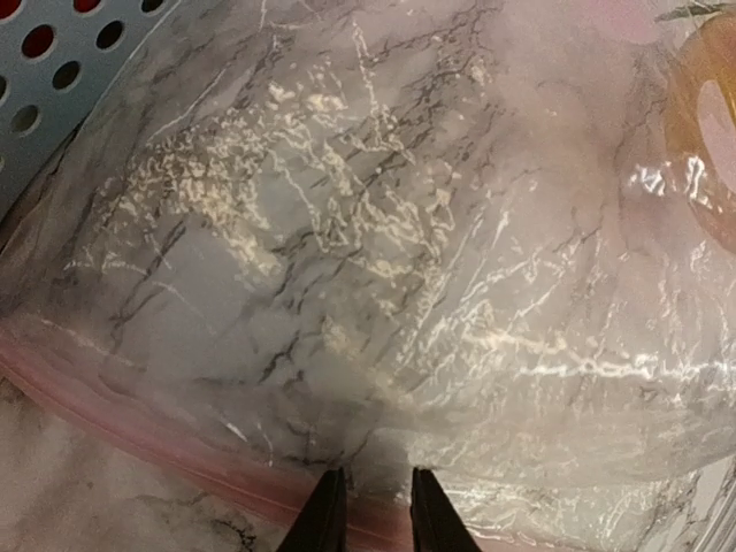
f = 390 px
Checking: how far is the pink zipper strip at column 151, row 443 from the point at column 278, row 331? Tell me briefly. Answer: ~4.8 centimeters
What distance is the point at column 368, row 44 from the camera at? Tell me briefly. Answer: Estimated at 10.6 centimeters.
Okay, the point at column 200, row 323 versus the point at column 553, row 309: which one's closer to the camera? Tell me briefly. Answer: The point at column 200, row 323 is the nearer one.
